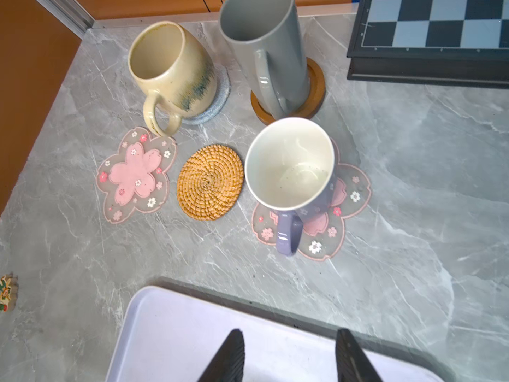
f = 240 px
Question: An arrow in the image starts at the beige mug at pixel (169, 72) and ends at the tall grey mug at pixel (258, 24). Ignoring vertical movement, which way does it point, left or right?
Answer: right

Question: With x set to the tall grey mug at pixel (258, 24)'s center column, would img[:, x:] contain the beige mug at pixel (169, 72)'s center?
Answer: no

